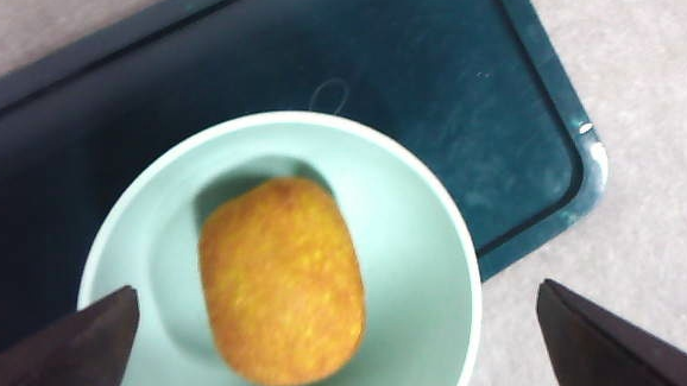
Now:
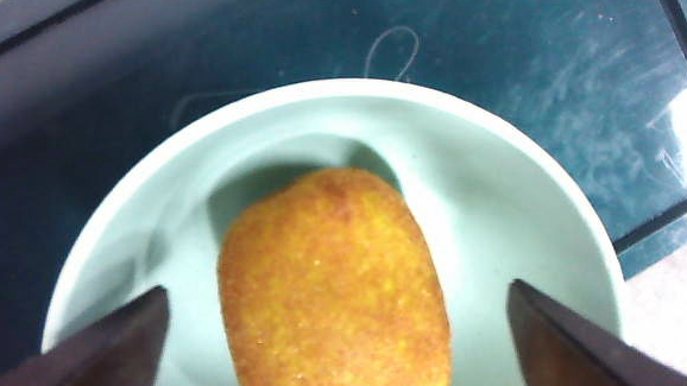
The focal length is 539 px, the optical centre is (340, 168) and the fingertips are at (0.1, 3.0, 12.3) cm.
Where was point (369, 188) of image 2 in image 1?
[306, 188]
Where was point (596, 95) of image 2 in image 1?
[478, 130]
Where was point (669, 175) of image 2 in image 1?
[535, 188]
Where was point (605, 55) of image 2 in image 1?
[484, 101]
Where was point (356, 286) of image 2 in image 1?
[295, 254]
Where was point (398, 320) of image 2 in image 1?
[325, 278]
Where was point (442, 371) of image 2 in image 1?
[357, 317]
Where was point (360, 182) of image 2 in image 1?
[301, 184]
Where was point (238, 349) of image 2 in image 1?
[211, 302]
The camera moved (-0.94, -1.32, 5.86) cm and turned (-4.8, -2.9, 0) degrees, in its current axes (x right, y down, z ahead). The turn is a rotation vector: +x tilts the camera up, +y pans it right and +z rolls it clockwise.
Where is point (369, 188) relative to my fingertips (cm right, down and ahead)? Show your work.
In image 1: (306, 188)
Lens distortion: small
Without the rotation = (306, 188) rotated by (4.8, 2.9, 0) degrees = (333, 143)
Shift in y = 143 - 188 = -45 px
Pixels from centre = 143 - 168 = -25 px
Depth = (focal length * move down - pixels from centre * move ahead) / shift = (539 * (-1.32) - (-25) * 5.86) / (-45) = (-711.48 - (-146.5)) / (-45) = -564.98 / (-45) = 12.6 cm
Right of the camera = (x - centre x) * depth / focal length = (369 - 340) * 12.6 / 539 = 0.7 cm
Down from the camera = (y - centre y) * depth / focal length = (188 - 168) * 12.6 / 539 = 0.5 cm
Offset = (right, down, depth) - fingertips = (0.7, 0.5, 12.6) - (0.1, 3.0, 12.3) = (0.6, -2.5, 0.3) cm
If I closed now, would that point be between the fingertips? no
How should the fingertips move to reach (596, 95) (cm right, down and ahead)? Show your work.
In image 1: (478, 130)
Lens distortion: small
Without the rotation = (478, 130) rotated by (4.8, 2.9, 0) degrees = (509, 83)
Shift in x = 509 - 596 = -87 px
Pixels from centre = 509 - 340 = 169 px
Depth = (focal length * move right - pixels from centre * move ahead) / shift = (539 * (-0.94) - 169 * 5.86) / (-87) = (-506.66 - 990.34) / (-87) = -1497 / (-87) = 17.2 cm
Right of the camera = (x - centre x) * depth / focal length = (596 - 340) * 17.2 / 539 = 8.2 cm
Down from the camera = (y - centre y) * depth / focal length = (95 - 168) * 17.2 / 539 = -2.3 cm
Offset = (right, down, depth) - fingertips = (8.2, -2.3, 17.2) - (0.1, 3.0, 12.3) = (8.1, -5.3, 4.9) cm
If I closed now, would that point be between the fingertips? no
